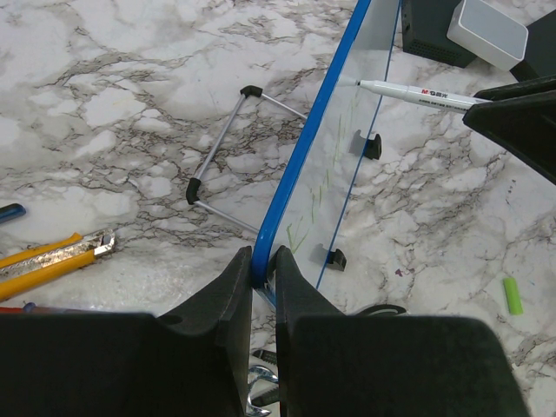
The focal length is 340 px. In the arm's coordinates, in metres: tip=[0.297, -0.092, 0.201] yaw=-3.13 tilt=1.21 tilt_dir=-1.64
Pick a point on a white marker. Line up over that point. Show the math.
White marker: at (427, 97)
Where the gripper would land: (265, 255)
Offset right in the image ≈ 0.097 m
Offset up in the image ≈ 0.101 m
Image right, in the arm's axes = (cos(yaw), sin(yaw)) = (cos(-3.13), sin(-3.13)) = (-1.000, -0.012)
Image up, in the arm's axes = (-sin(yaw), cos(yaw)) = (0.012, -1.000)
Move = offset right × image right + offset up × image up = 0.097 × (-1.000, -0.012) + 0.101 × (0.012, -1.000) = (-0.096, -0.102) m
Goal = tip + move = (0.297, -0.092) + (-0.096, -0.102) = (0.201, -0.194) m
Length of the move = √((-0.096)² + (-0.102)²) = 0.140 m
Already lined up (within 0.02 m)? 0.140 ≥ 0.02, so no
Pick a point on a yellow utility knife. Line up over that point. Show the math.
Yellow utility knife: at (26, 269)
Where the gripper would land: (265, 255)
Offset right in the image ≈ -0.167 m
Offset up in the image ≈ 0.014 m, after correcting for the viewing angle (in raw pixels, the point is below the landing spot)
Image right, in the arm's axes = (cos(yaw), sin(yaw)) = (cos(-3.13), sin(-3.13)) = (-1.000, -0.012)
Image up, in the arm's axes = (-sin(yaw), cos(yaw)) = (0.012, -1.000)
Move = offset right × image right + offset up × image up = -0.167 × (-1.000, -0.012) + 0.014 × (0.012, -1.000) = (0.167, -0.012) m
Goal = tip + move = (0.297, -0.092) + (0.167, -0.012) = (0.464, -0.104) m
Length of the move = √(0.167² + (-0.012)²) = 0.167 m
Already lined up (within 0.02 m)? 0.167 ≥ 0.02, so no
